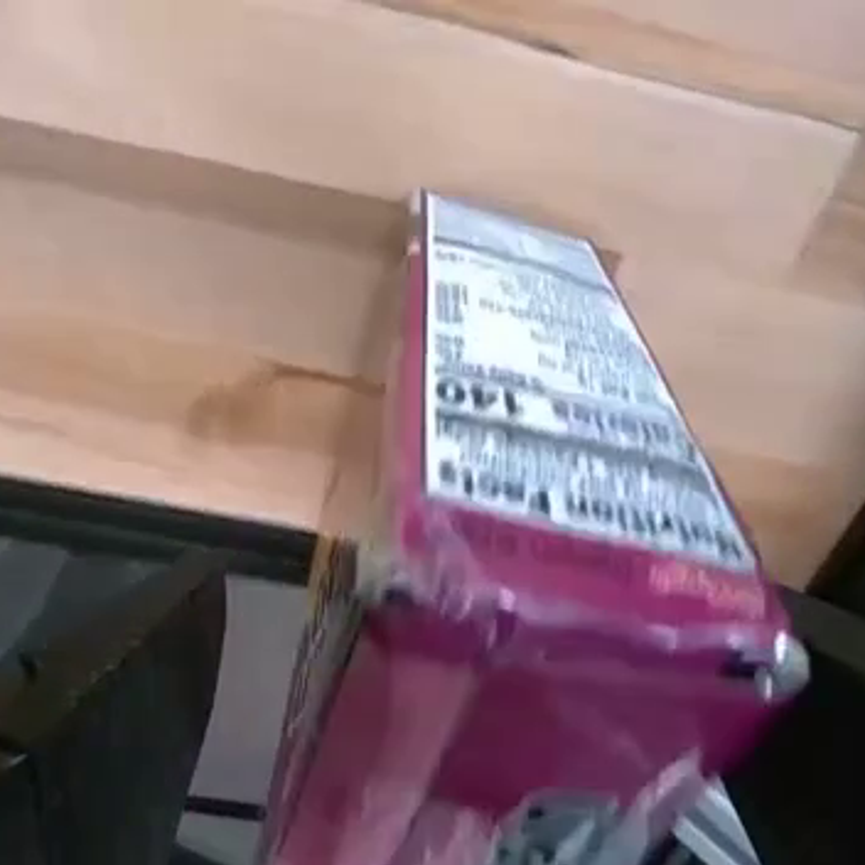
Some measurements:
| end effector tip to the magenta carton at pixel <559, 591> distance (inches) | 2 |
